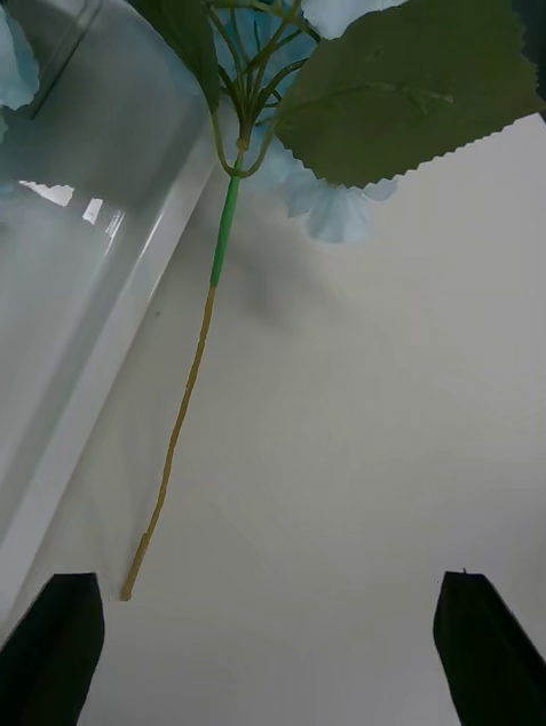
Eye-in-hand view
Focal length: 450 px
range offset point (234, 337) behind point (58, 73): 2.5 in
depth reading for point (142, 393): 8.8 in
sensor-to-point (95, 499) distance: 8.3 in
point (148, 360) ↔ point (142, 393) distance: 0.7 in
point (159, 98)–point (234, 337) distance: 5.0 in
